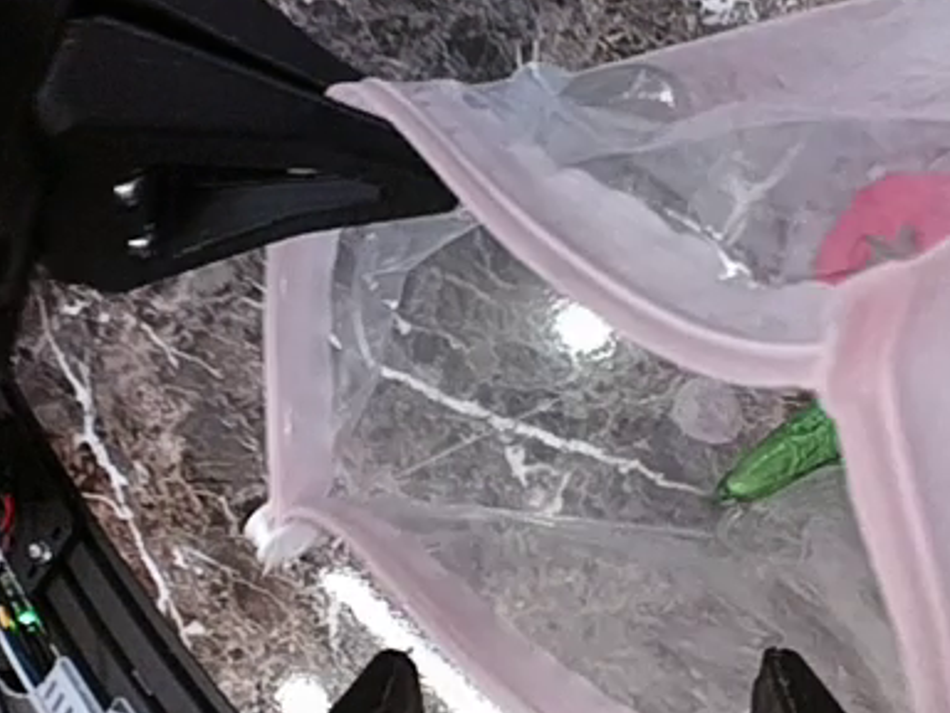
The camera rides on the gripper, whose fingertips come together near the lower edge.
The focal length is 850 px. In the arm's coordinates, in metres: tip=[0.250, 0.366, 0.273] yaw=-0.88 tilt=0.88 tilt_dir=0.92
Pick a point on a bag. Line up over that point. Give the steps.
Bag: pixel (513, 456)
Going straight down, the gripper lands at: (757, 628)
Offset right in the picture ≈ -0.109 m
Offset up in the picture ≈ 0.081 m
Picture right, in the arm's axes = (cos(yaw), sin(yaw)) = (cos(-0.88), sin(-0.88)) = (0.637, -0.771)
Picture up, in the arm's axes = (-sin(yaw), cos(yaw)) = (0.771, 0.637)
Move = offset right × picture right + offset up × picture up = -0.109 × (0.637, -0.771) + 0.081 × (0.771, 0.637) = (-0.007, 0.136) m
New position = tip + move = (0.250, 0.366) + (-0.007, 0.136) = (0.243, 0.502) m
Distance to move = √((-0.007)² + 0.136²) = 0.136 m
Already lined up (within 0.02 m)? 0.136 ≥ 0.02, so no
